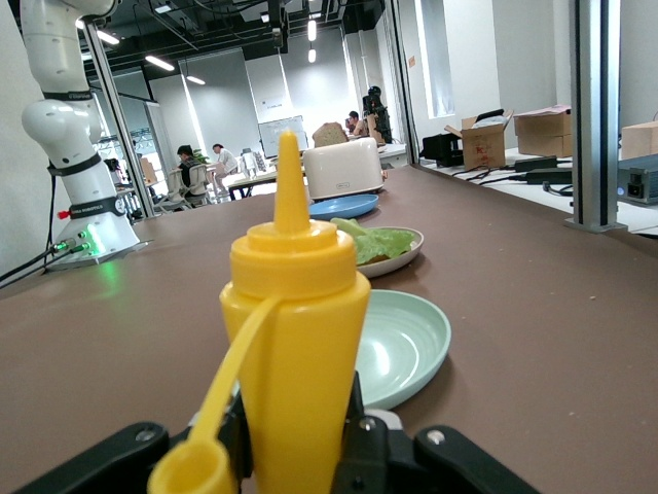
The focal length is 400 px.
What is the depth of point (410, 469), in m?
0.10
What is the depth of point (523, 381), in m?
0.29
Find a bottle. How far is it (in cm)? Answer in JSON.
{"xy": [295, 261], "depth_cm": 10.0}
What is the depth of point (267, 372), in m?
0.11
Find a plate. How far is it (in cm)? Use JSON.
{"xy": [405, 337], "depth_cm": 36.2}
